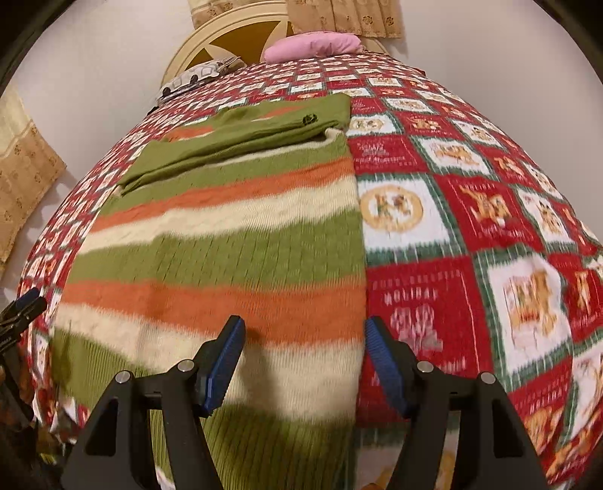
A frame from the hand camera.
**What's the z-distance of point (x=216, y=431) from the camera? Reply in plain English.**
The distance between the lens and point (x=216, y=431) is 10.1cm.

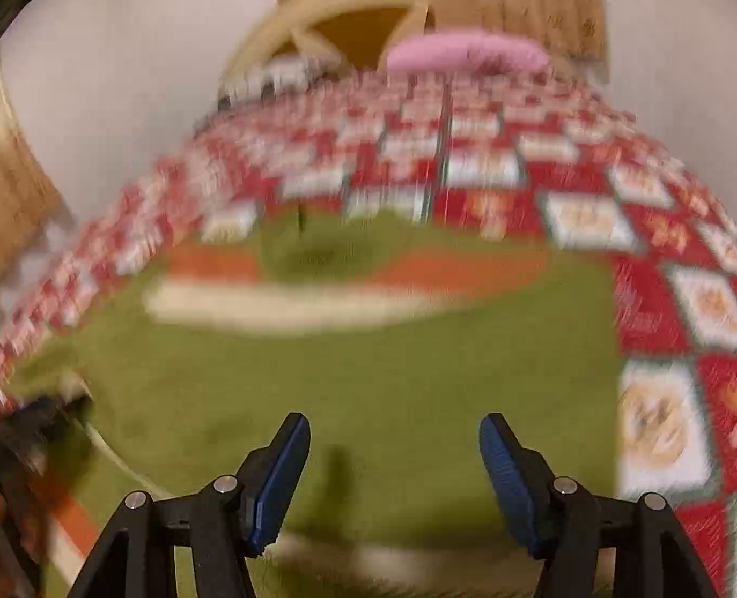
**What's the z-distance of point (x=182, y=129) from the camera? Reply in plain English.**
The distance between the lens and point (x=182, y=129) is 173.4cm.

